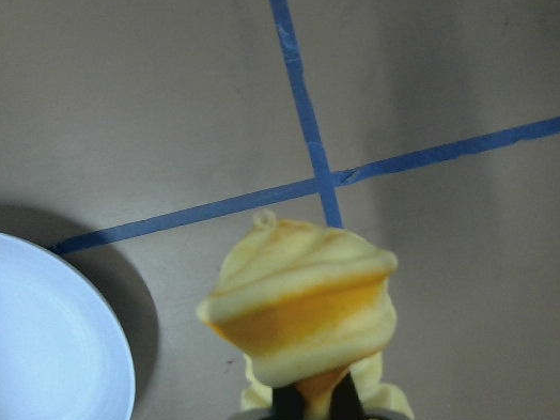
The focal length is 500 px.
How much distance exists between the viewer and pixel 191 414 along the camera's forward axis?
363 mm

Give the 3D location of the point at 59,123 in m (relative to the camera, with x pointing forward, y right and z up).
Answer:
(0.307, -0.137, 0.054)

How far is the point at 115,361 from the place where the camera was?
33.7cm

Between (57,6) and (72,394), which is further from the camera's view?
(72,394)

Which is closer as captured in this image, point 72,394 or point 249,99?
point 249,99

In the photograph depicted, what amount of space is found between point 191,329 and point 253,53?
188 mm

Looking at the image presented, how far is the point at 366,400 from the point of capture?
151 millimetres

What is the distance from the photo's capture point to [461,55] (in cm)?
29.3

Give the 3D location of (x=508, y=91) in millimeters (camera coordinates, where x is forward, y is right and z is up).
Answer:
(299, 136, 71)

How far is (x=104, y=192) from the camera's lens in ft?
1.045

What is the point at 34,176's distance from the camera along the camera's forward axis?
31.6 cm

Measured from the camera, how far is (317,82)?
29.9cm

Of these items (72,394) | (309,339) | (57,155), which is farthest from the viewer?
(72,394)

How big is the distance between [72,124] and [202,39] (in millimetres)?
97

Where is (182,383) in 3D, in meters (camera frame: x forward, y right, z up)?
(0.356, -0.070, -0.124)

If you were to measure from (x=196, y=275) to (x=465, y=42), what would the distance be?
22.1cm

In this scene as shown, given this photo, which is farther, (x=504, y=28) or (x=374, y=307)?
(x=504, y=28)

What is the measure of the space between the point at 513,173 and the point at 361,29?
0.130 metres

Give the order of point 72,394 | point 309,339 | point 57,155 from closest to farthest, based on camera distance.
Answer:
point 309,339, point 57,155, point 72,394

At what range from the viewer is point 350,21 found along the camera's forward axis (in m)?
0.289

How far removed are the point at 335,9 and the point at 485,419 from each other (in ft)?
0.986

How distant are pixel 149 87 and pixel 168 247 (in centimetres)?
10.3

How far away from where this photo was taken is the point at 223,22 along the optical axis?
29.0 centimetres
